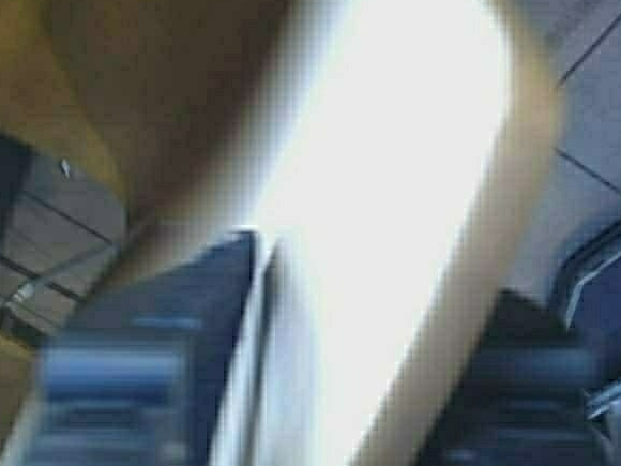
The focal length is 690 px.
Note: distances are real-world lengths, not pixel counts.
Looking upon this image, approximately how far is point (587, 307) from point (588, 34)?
44.9 cm

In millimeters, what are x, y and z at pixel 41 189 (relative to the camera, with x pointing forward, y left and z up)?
(1098, 421, 69)

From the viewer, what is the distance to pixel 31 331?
4.343 feet

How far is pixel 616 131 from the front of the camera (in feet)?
2.868

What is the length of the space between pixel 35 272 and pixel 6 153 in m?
0.251

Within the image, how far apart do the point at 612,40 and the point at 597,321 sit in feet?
1.538

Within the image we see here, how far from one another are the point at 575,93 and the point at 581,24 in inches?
3.61

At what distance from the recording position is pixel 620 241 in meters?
0.980

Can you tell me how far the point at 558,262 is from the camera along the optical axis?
1.026 metres

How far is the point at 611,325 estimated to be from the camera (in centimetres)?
107.4

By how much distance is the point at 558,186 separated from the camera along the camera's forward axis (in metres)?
0.943

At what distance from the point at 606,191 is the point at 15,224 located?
3.011 ft

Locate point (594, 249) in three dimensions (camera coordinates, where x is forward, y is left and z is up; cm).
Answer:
(99.7, -41.4, -2.4)

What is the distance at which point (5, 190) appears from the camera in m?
1.111

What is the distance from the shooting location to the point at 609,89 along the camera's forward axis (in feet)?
2.760

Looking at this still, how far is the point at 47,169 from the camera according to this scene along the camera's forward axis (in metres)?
1.070

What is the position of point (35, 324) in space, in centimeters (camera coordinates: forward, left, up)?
(131.1, 50.9, -16.9)

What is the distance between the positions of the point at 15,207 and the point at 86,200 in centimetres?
12.5
